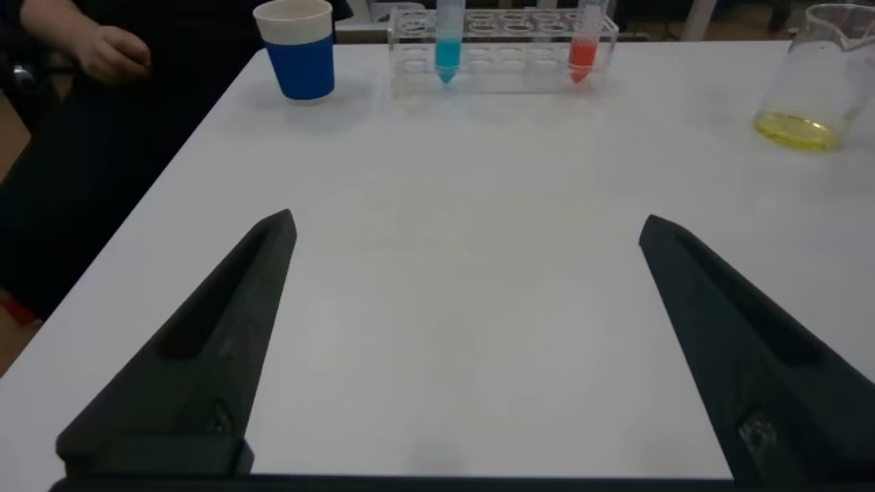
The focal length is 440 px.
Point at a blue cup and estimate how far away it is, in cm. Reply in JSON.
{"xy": [302, 81], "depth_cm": 46.3}
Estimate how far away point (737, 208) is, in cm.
35.7
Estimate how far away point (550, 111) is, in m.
0.472
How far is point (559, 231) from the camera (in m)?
0.338
